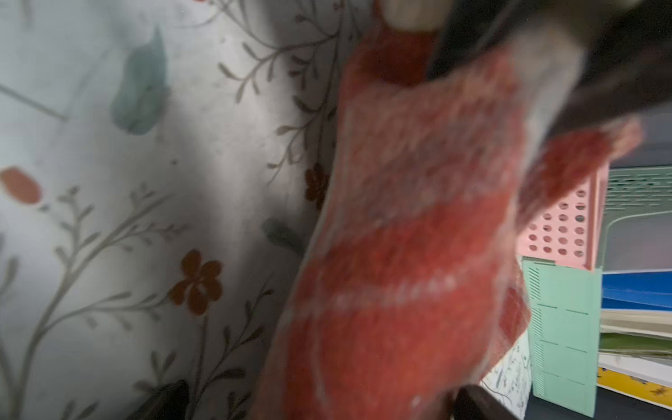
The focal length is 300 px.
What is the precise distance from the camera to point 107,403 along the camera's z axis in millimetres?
79

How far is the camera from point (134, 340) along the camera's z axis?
3.31 inches

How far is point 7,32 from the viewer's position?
6.7 cm

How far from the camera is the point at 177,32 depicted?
0.307 feet

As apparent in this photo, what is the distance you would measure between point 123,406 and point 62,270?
40 millimetres

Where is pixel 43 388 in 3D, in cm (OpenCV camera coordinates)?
(-7.1, 4.1, 7.0)

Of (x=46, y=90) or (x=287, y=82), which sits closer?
(x=46, y=90)

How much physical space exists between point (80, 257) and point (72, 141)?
0.027m

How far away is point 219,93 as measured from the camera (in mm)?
104

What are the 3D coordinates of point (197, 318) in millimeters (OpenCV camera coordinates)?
(-46, 34, 97)

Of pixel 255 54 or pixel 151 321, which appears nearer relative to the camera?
pixel 151 321

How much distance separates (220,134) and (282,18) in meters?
0.054

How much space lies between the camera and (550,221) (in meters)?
0.385

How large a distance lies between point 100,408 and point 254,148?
0.087m

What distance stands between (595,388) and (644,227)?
285 mm

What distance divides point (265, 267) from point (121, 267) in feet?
0.158

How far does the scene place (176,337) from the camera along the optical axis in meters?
0.092

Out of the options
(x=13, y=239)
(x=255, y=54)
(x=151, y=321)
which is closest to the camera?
(x=13, y=239)

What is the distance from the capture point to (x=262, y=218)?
0.116 metres

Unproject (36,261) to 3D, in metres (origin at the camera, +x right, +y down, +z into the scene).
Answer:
(-0.071, 0.011, 0.069)

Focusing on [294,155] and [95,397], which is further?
[294,155]

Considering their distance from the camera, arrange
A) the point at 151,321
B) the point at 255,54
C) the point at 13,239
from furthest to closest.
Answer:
1. the point at 255,54
2. the point at 151,321
3. the point at 13,239

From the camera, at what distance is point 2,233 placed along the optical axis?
65 millimetres
